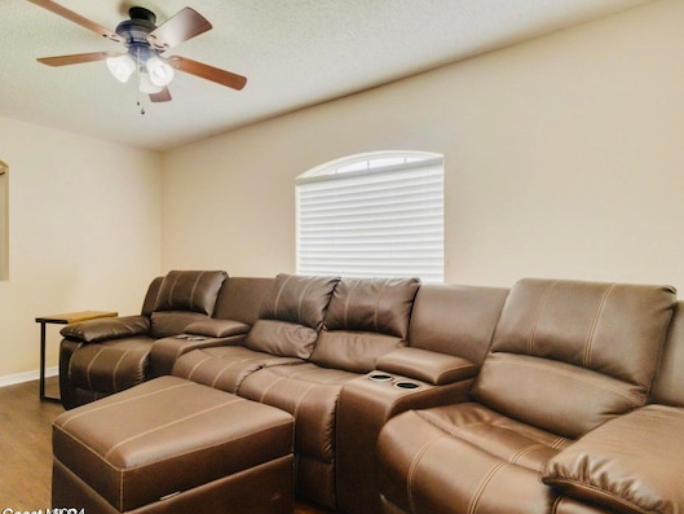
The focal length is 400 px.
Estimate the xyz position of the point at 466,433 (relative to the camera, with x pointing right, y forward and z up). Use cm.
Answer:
(47, 155, -67)

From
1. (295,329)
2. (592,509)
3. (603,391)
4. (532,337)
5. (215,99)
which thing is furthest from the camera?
(215,99)

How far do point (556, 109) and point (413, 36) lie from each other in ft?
3.03

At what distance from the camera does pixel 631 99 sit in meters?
2.19

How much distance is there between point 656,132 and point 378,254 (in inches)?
70.5

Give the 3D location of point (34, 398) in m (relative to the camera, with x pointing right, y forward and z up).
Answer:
(-2.67, 3.30, -1.22)

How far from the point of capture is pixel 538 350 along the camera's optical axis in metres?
1.82

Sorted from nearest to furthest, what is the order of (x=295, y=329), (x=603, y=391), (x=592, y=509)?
1. (x=592, y=509)
2. (x=603, y=391)
3. (x=295, y=329)

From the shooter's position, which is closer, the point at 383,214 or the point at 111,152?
the point at 383,214

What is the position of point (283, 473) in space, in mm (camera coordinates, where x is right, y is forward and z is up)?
(-261, 1758, -959)

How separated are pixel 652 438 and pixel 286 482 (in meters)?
1.36

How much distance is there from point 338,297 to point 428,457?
4.69 feet

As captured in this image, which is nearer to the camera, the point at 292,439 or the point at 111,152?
the point at 292,439

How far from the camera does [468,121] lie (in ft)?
8.91

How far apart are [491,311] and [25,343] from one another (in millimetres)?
4252

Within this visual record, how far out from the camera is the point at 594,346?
1.67 metres

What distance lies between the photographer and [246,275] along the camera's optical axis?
4.04m

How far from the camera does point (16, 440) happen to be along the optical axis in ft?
8.19

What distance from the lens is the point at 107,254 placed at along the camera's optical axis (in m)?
4.43

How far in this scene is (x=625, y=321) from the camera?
5.40 feet

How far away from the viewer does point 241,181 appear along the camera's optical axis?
13.4 feet

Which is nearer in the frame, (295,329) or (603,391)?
(603,391)

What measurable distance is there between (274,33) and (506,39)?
137 centimetres
